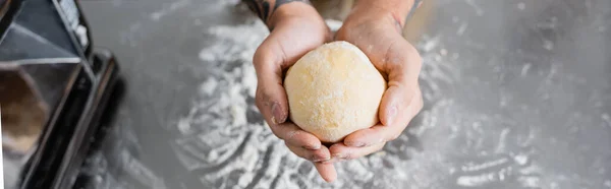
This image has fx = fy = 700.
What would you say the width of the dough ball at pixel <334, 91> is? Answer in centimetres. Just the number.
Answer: 9
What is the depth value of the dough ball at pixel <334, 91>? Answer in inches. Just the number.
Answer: 25
